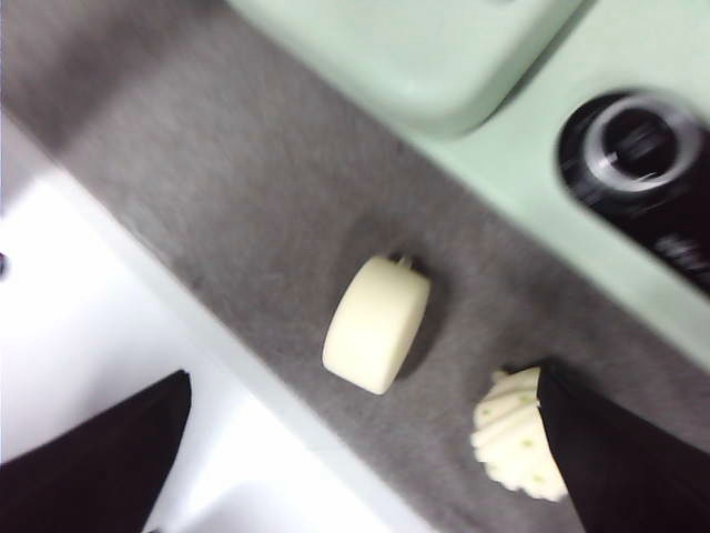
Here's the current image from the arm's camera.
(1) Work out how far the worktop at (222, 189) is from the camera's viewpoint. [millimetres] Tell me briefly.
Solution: About 301 millimeters from the camera.
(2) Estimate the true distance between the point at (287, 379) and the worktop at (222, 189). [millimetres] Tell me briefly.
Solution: Roughly 119 millimeters.
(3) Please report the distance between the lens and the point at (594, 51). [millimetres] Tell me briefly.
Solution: About 196 millimeters from the camera.
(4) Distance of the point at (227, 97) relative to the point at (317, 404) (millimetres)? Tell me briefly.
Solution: 190 millimeters
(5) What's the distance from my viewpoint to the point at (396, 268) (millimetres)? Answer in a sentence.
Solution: I'd say 232 millimeters.
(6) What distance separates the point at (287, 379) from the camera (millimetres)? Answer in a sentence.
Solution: Its depth is about 281 millimeters.
